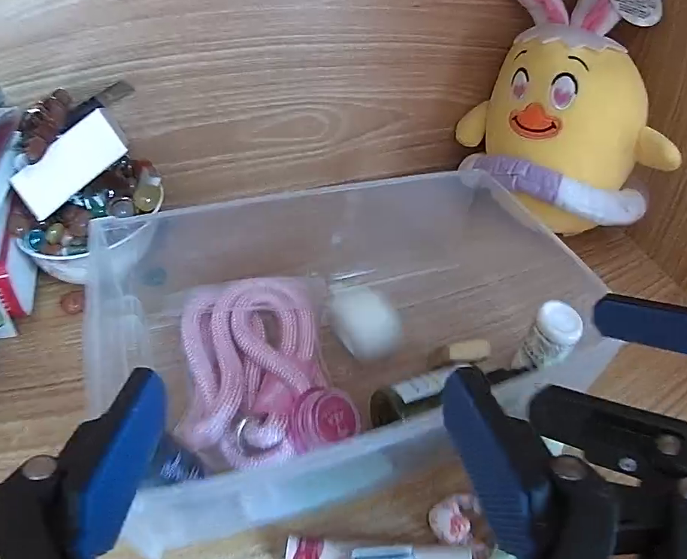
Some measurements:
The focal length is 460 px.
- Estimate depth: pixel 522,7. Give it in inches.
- Pixel 522,7 sits about 14.4 inches away.
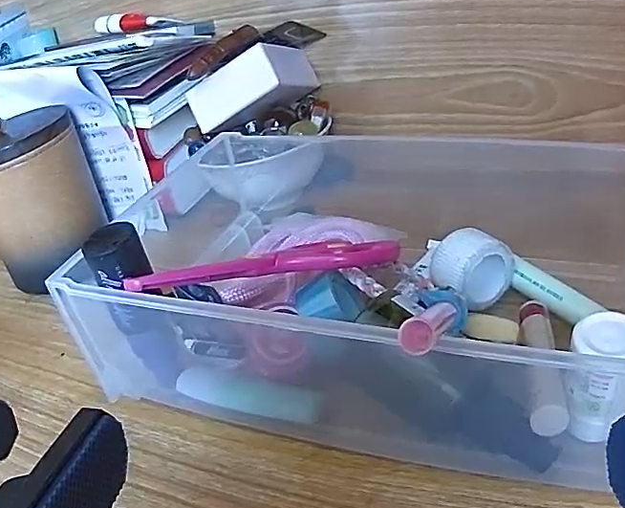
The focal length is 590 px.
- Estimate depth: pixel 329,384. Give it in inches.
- Pixel 329,384 sits about 8.5 inches away.
